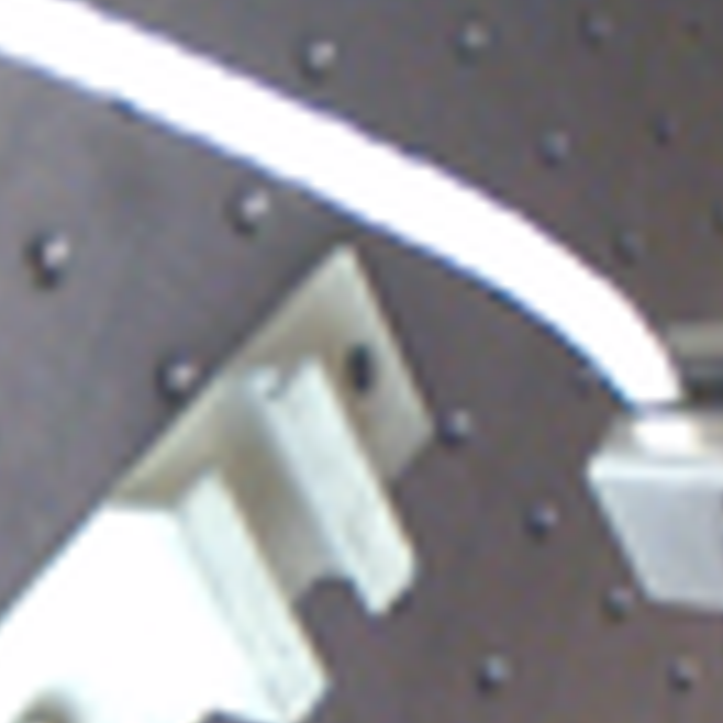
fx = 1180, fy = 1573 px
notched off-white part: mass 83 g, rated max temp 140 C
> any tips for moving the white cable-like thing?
Handle it gently and avoid kinking it or pulling hard where it meets the block at the right.
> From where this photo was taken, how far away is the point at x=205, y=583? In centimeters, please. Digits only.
15.3
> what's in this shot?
A blurry close-up of a dark surface dotted with small bumps or holes, with a white cable-like strip running into a pale block at right and a notched off-white bracket-like part at lower left.
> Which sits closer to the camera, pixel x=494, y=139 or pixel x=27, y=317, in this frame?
pixel x=27, y=317
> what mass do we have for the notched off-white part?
Its mass is listed as 83 g.
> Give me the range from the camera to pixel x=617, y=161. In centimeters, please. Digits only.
24.0
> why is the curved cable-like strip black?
It isn't black, it's white.
